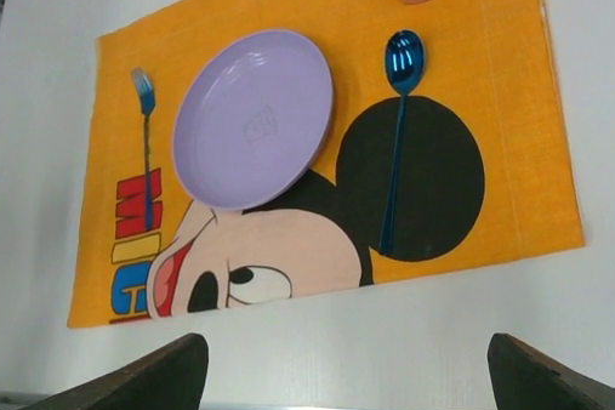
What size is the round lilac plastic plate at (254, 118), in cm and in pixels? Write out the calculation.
Actual size ≈ 20.0 cm
Opposite edges: (205, 204), (301, 36)
Size in the image = sqrt((301 - 205)^2 + (204 - 36)^2) = 193 px
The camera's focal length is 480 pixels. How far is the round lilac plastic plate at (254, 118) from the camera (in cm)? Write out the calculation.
Depth = focal length * actual size / size in the image = 480 * 20.0 / 193 = 49.7 cm
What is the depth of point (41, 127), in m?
0.693
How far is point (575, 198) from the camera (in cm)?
36.1
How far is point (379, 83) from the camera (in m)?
0.457
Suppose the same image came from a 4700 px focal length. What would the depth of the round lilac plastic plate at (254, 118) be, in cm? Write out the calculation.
Depth = focal length * actual size / size in the image = 4700 * 20.0 / 193 = 487.0 cm
